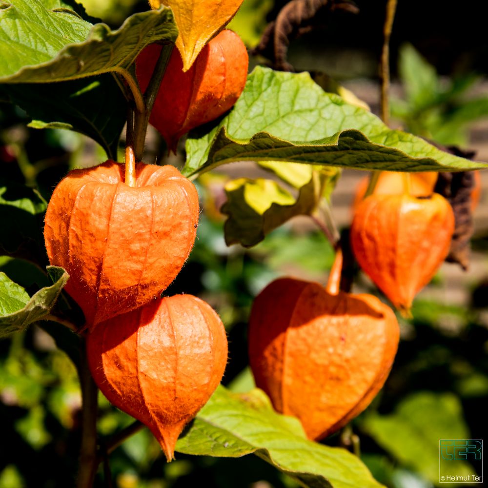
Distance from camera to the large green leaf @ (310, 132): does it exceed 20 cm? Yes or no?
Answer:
Yes.
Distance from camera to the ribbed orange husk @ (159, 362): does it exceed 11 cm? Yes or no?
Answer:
Yes.
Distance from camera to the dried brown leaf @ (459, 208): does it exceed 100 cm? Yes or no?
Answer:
No.
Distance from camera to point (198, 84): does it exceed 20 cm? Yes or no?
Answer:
Yes.
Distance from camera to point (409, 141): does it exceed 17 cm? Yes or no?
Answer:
Yes.
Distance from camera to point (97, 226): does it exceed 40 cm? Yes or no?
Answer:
No.
